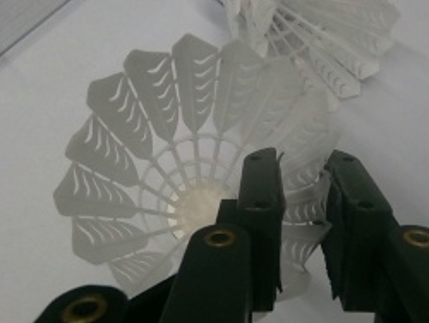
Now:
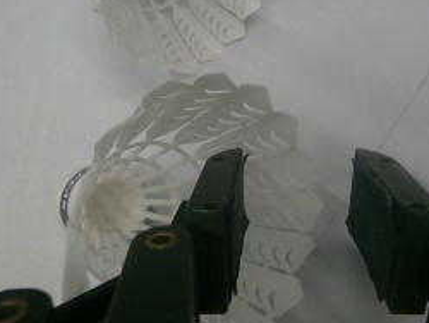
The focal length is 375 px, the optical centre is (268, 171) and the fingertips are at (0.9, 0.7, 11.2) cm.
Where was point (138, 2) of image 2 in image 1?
[264, 49]
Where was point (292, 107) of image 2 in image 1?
[402, 165]
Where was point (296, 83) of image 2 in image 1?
[406, 144]
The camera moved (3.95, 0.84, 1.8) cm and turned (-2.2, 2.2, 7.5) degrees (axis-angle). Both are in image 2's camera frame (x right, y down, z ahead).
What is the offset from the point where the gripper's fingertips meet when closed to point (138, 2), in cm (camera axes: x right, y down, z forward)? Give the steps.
In image 1: (264, 49)
Lens distortion: small
Corrected for the turn = (264, 49) rotated by (2.2, -2.2, -7.5) degrees = (232, 35)
Parallax in x = 232 - 138 = 94 px
Pixels from centre = 232 - 268 = -36 px
Depth = (focal length * move right - pixels from centre * move ahead) / parallax = (375 * 3.95 - (-36) * 1.8) / 94 = (1481.25 - (-64.8)) / 94 = 1546.05 / 94 = 16.4 cm
Right of the camera ≈ -5.8 cm
Down from the camera ≈ -7.5 cm
From the fingertips = (right, down, depth) - fingertips = (-5.8, -7.5, 16.4) - (0.9, 0.7, 11.2) = (-6.7, -8.2, 5.2) cm
Between the fingers? no
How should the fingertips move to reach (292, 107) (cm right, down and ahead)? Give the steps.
In image 1: (402, 165)
Lens distortion: small
Corrected for the turn = (402, 165) rotated by (2.2, -2.2, -7.5) degrees = (383, 134)
Parallax in x = 383 - 292 = 91 px
Pixels from centre = 383 - 268 = 115 px
Depth = (focal length * move right - pixels from centre * move ahead) / parallax = (375 * 3.95 - 115 * 1.8) / 91 = (1481.25 - 207) / 91 = 1274.25 / 91 = 14.0 cm
Right of the camera = (x - centre x) * depth / focal length = (292 - 268) * 14.0 / 375 = 0.9 cm
Down from the camera = (y - centre y) * depth / focal length = (107 - 171) * 14.0 / 375 = -2.4 cm
From the fingertips = (right, down, depth) - fingertips = (0.9, -2.4, 14.0) - (0.9, 0.7, 11.2) = (0.0, -3.1, 2.8) cm
Between the fingers? no
